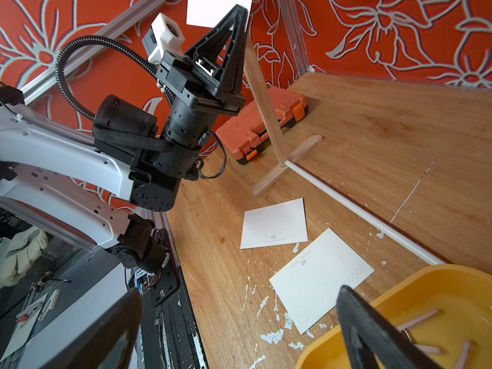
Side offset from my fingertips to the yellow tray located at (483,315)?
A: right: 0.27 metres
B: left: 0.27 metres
A: right: 0.27 metres
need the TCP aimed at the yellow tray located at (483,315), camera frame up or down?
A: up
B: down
B: down
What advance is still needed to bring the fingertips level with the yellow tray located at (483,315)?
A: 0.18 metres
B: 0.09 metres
B: 0.09 metres
